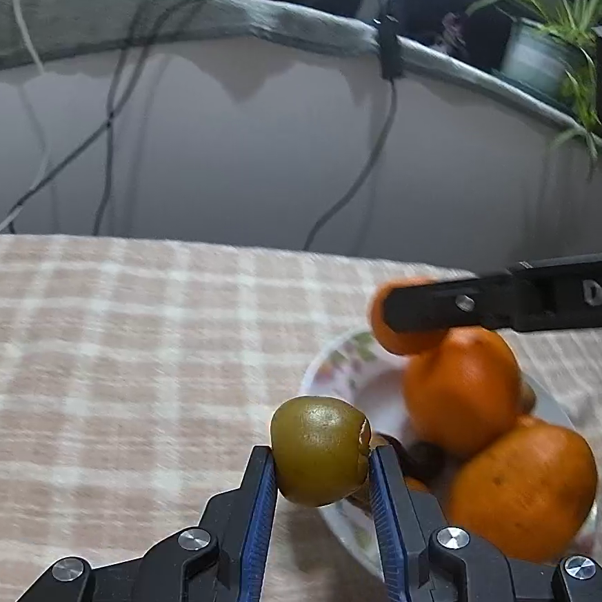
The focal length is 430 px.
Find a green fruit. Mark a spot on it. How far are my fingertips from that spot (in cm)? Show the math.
Where the fingertips would meet: pixel (322, 461), depth ≈ 13.1 cm
Green fruit: pixel (318, 437), depth ≈ 11.2 cm
Forward = object depth − fingertip depth = 11.2 − 13.1 = -1.9 cm
Right of the fingertips ≈ -0.1 cm
Down from the fingertips ≈ -1.2 cm
Straight-line distance = √(forward² + right² + down²) = √((-1.9)² + (-0.1)² + (-1.2)²) = 2.2 cm
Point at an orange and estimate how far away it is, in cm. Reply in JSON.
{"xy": [460, 387], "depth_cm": 19.5}
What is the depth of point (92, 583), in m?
0.064
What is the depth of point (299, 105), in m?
0.383
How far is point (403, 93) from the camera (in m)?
0.392
